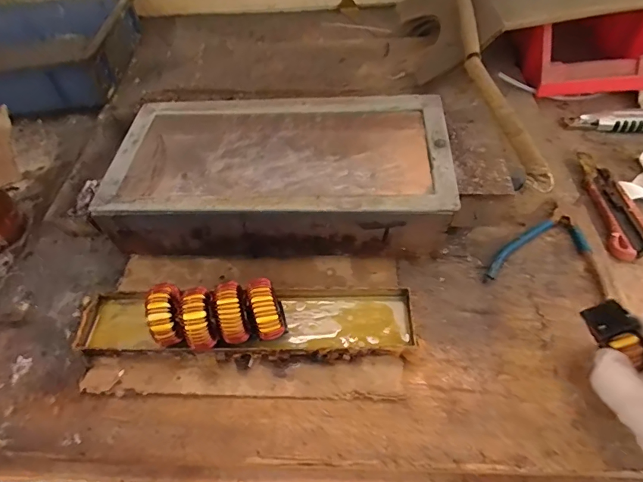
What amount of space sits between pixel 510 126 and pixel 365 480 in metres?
0.396

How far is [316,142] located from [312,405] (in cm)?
24.9

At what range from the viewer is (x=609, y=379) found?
0.284 meters

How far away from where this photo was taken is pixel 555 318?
0.377 meters

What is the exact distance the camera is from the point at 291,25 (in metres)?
0.781

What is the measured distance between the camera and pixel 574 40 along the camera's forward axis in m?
0.700

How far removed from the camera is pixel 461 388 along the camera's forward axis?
34.7cm

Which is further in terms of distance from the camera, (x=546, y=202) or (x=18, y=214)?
(x=18, y=214)

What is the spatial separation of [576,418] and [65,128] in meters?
0.739

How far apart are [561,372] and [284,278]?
0.259 meters

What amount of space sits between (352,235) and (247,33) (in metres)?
0.571

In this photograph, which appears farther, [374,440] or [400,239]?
[400,239]

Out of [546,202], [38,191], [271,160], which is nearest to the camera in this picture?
[271,160]

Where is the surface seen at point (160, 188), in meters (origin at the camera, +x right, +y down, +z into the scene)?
(-0.154, -0.050, 0.397)

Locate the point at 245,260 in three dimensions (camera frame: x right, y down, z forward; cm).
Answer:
(-8.0, 2.1, 43.9)

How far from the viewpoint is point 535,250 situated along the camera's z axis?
16.56 inches

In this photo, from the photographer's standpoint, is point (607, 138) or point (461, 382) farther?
point (607, 138)

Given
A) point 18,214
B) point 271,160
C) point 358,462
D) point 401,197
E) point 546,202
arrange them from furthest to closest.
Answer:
1. point 18,214
2. point 546,202
3. point 271,160
4. point 401,197
5. point 358,462

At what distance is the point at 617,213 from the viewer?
1.495 feet

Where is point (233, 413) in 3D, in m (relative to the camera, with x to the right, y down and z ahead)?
(-0.073, 0.145, 0.347)

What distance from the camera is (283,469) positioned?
32.4 cm

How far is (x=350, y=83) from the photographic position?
64.4 centimetres

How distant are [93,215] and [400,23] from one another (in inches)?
22.28
